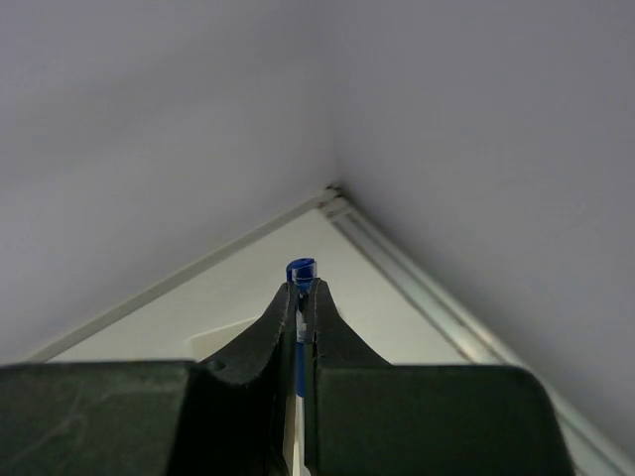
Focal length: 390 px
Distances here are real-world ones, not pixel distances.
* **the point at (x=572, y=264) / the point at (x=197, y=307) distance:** 460 millimeters.
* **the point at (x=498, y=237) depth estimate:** 402 millimeters.
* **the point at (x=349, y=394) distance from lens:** 32 millimeters.
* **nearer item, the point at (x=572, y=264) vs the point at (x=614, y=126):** The point at (x=614, y=126).
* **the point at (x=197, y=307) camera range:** 562 millimeters.
